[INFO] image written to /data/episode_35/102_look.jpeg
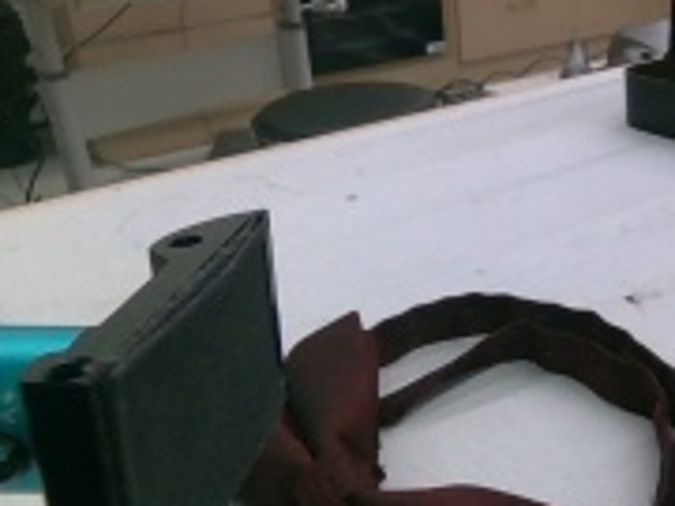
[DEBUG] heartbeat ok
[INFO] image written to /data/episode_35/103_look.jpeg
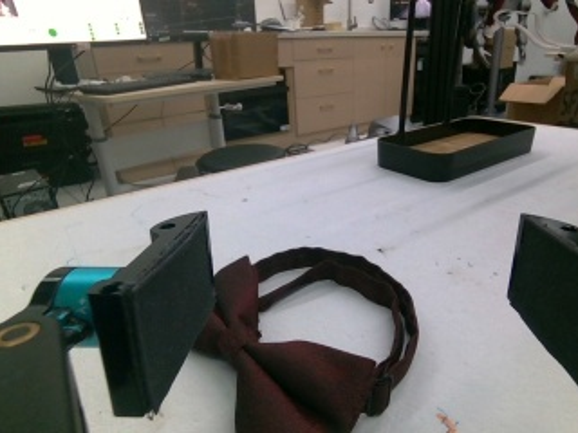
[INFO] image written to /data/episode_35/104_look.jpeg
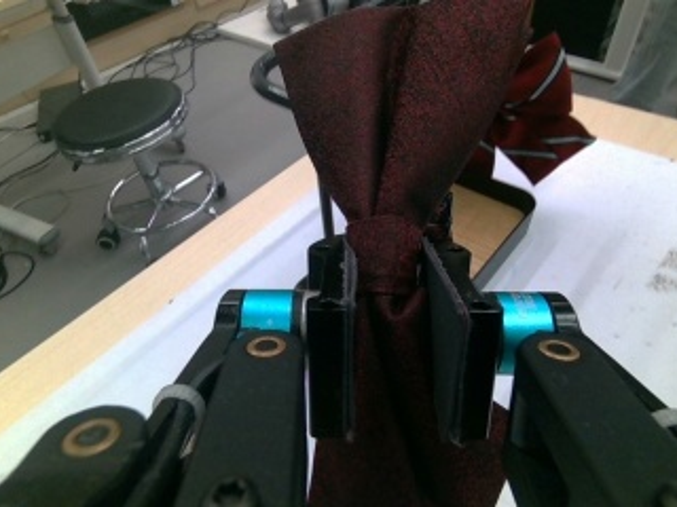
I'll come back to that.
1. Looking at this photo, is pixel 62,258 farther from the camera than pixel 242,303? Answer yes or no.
yes
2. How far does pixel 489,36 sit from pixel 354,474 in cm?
9.5
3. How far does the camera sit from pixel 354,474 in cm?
9.7
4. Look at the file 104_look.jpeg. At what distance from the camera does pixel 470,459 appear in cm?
9.2
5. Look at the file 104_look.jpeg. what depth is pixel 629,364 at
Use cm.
29.4
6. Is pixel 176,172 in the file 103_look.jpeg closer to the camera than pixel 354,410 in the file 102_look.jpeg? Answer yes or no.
no
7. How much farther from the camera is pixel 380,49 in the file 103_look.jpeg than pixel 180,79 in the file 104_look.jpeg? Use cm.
99.0
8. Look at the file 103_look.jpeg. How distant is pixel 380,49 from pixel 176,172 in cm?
192.0
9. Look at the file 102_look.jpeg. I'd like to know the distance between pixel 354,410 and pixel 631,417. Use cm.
7.4
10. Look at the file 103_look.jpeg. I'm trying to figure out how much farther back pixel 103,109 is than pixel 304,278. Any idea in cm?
142.3
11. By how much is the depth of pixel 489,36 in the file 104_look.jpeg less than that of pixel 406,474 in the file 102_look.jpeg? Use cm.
11.0
